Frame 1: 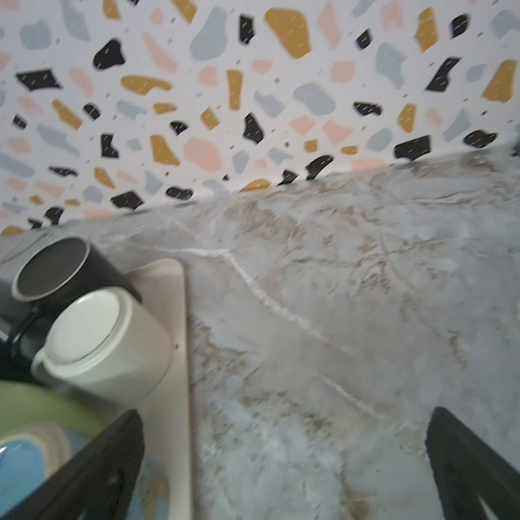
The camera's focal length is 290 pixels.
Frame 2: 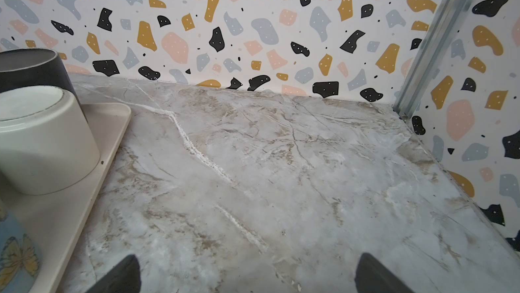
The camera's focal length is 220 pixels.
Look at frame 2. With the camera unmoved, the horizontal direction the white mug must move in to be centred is right.
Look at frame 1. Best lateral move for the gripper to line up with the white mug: left.
